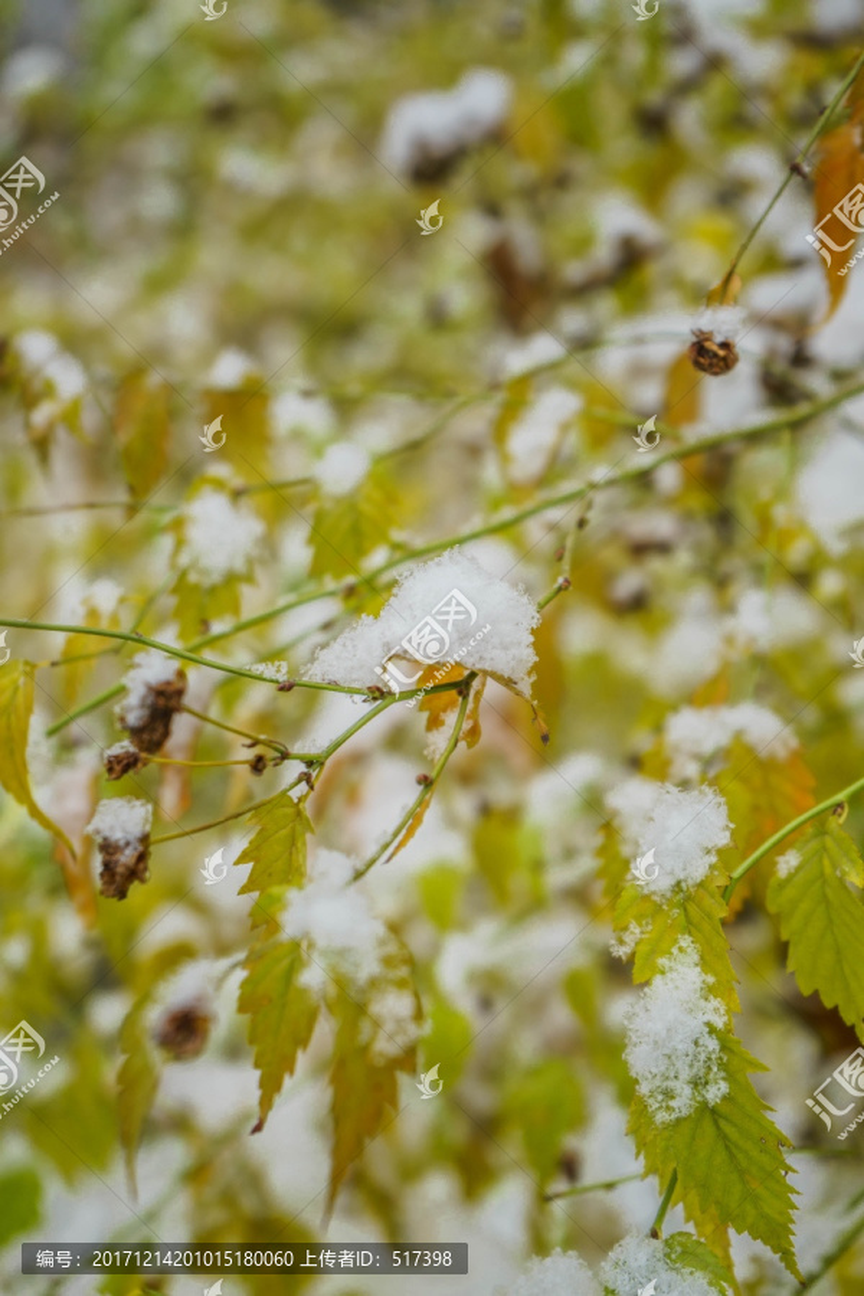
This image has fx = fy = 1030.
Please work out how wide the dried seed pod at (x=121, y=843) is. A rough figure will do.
That'd be about 10mm.
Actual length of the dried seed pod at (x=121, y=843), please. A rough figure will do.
Maybe 15mm.
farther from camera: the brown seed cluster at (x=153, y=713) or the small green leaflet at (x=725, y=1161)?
the brown seed cluster
